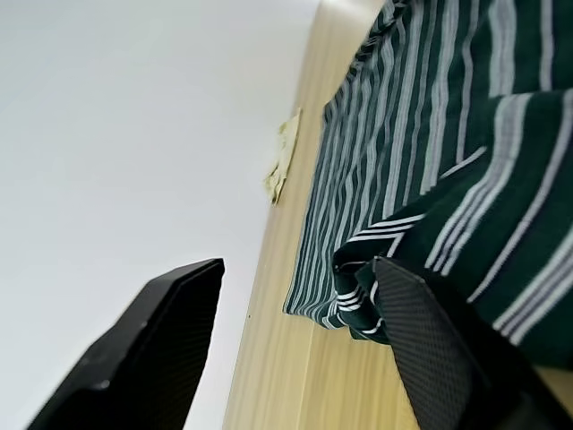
depth of pixel x=416, y=210:
12.7 cm
range to pixel x=151, y=168:
62.6 cm
lens-to-pixel x=240, y=176 distance:
68.2 cm
camera-to-pixel x=454, y=133 distance:
14.5 cm
